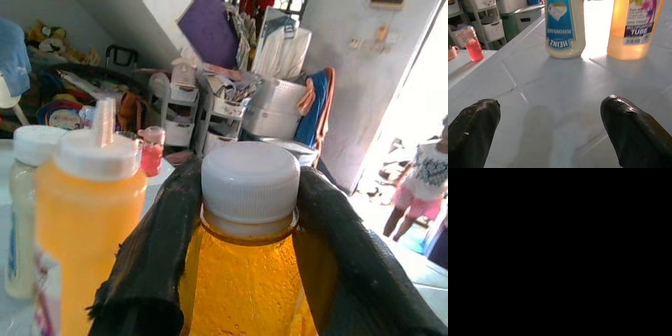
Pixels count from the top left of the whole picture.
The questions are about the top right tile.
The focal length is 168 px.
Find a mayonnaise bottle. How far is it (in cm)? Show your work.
Location: (565, 29)
Edges: (545, 29), (584, 29)
Size in the image = 584 - 545 = 39 px
Actual size ≈ 5.3 cm
Distance from the camera = focal length × actual size / size in the image = 168 × 5.3 / 39 = 22.8 cm
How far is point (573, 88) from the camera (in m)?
0.19
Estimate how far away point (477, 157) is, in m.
0.07
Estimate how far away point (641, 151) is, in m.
0.07
